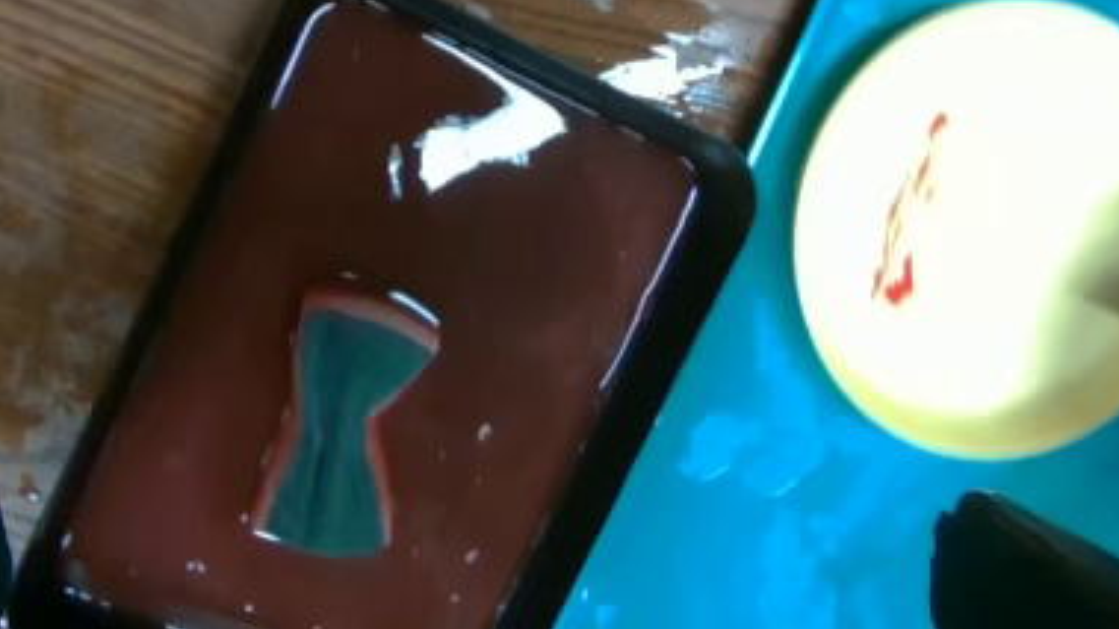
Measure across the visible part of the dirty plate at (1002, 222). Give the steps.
Real size ~ 19.7 cm
Opposite edges: (905, 442), (1093, 12)
Size in pixels = sqrt((1093 - 905)**2 + (442 - 12)**2) = 469 px
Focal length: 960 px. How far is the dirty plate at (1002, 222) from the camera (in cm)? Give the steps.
Depth = focal length * real size / size in pixels = 960 * 19.7 / 469 = 40.3 cm
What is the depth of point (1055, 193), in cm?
40.8
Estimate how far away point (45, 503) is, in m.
0.362
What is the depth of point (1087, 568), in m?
0.074
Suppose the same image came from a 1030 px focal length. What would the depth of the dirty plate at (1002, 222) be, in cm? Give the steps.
Depth = focal length * real size / size in pixels = 1030 * 19.7 / 469 = 43.3 cm
